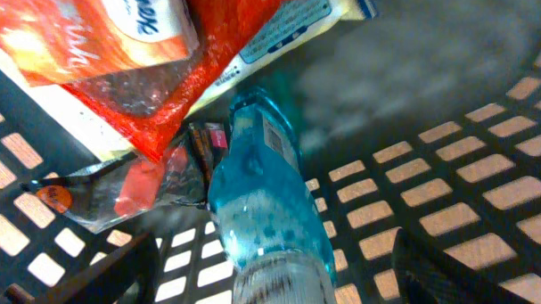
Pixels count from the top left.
What is the current distance between the fingertips and the red snack packet at (234, 6)? (in millimeters) No need to be exact. Just the number.

107

